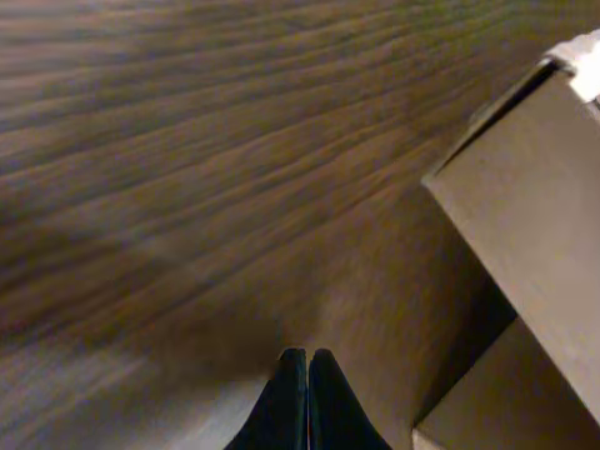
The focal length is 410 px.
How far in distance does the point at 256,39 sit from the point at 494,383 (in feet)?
0.449

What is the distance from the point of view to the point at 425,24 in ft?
0.357

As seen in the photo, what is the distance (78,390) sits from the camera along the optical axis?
7.1 cm

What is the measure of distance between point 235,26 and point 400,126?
54 mm

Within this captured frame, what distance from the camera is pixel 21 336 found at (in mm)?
64

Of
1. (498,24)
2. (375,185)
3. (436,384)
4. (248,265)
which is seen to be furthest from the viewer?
(436,384)

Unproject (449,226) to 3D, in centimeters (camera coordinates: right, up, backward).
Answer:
(5.1, -0.1, -13.6)

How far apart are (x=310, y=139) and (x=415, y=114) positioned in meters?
0.039

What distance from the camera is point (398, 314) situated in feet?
0.419

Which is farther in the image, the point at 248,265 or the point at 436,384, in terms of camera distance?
the point at 436,384

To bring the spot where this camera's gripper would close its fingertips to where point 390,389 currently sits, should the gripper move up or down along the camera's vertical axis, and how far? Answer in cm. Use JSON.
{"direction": "down", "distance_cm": 2.1}

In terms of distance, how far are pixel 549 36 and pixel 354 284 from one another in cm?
13.1

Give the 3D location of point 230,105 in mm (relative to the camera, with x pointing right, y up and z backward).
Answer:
(-13, 23, -78)

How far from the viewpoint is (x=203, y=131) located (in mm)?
76

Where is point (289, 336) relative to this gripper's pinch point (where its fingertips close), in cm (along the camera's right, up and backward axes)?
(-0.5, 0.6, -0.6)

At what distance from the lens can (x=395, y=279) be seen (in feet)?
0.404

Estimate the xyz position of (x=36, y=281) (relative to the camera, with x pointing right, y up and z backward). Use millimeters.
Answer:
(-41, -9, -64)

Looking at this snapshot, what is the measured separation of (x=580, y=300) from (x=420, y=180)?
2.26 inches

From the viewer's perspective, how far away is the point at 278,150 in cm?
8.7

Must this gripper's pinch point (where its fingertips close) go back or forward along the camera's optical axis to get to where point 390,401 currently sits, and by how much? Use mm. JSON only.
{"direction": "forward", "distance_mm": 41}

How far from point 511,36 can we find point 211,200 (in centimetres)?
12.5

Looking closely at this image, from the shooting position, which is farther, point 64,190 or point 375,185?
point 375,185

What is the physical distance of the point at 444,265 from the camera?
139 millimetres

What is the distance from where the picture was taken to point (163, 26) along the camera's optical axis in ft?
0.220

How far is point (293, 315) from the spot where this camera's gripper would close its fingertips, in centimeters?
1.3

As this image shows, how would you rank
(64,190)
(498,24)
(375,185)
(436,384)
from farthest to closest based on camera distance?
1. (436,384)
2. (498,24)
3. (375,185)
4. (64,190)

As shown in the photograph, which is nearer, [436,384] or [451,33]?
[451,33]
